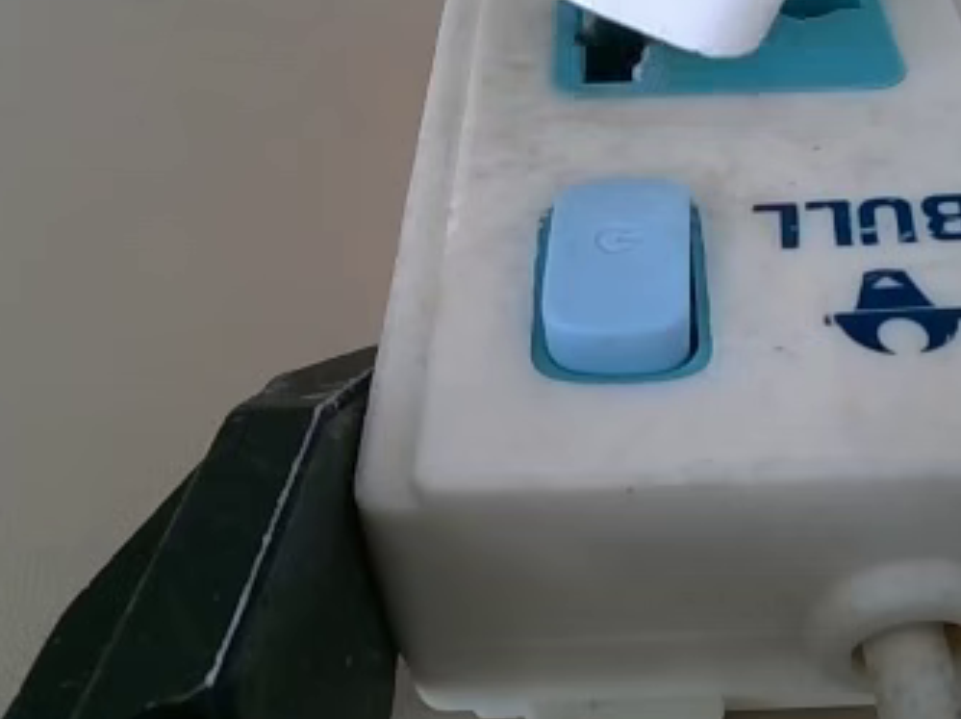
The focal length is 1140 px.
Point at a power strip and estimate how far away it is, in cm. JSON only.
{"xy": [907, 423], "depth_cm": 7.6}
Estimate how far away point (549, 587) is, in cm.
7.8
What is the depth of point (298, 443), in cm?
7.3
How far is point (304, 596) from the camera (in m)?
0.067
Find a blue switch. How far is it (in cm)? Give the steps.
Location: (619, 319)
Edges: (541, 278), (694, 278)
Size in the image = 694 - 541 = 153 px
Actual size ≈ 1.1 cm
Depth = focal length * actual size / size in the image = 1140 * 1.1 / 153 = 8.2 cm
